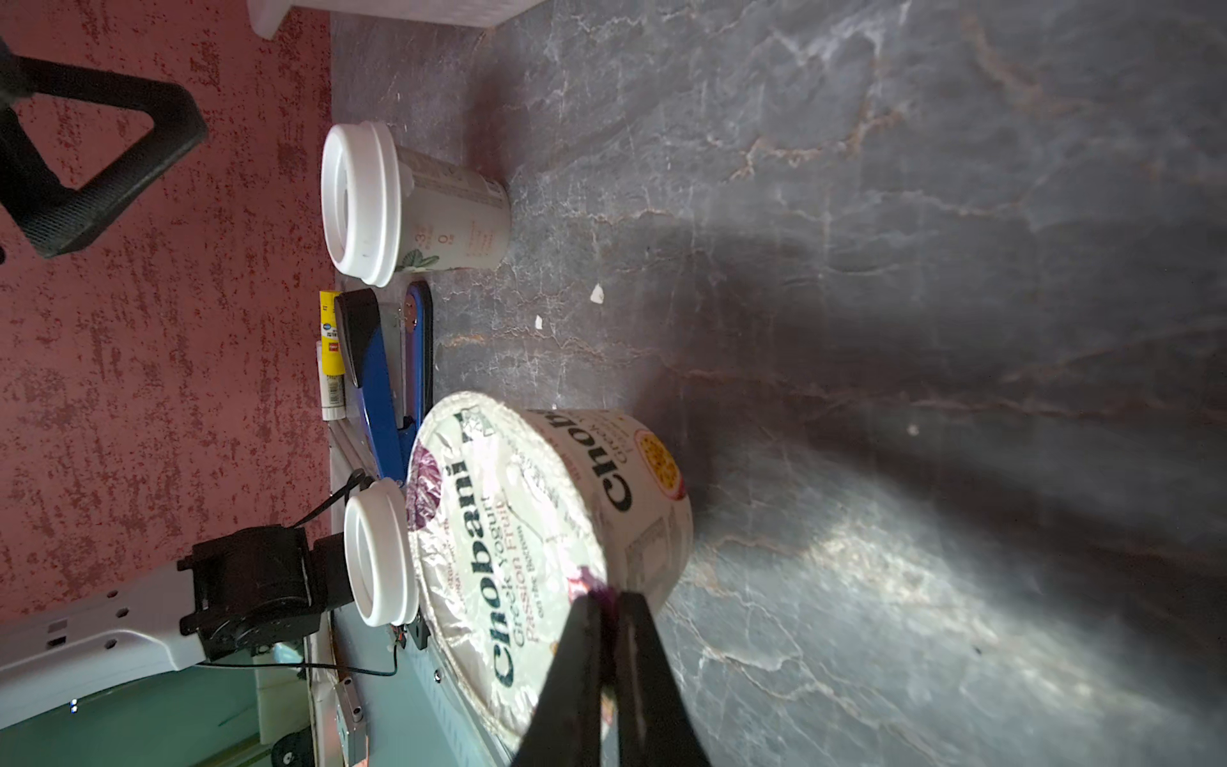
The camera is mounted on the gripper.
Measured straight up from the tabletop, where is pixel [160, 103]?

137 millimeters

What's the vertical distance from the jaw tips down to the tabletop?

72 millimeters

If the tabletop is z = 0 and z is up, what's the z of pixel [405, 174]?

60 millimeters

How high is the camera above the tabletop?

133 millimeters

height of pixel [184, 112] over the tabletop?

131 millimeters

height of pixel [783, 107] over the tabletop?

0 millimeters

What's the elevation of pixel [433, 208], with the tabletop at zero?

46 millimeters

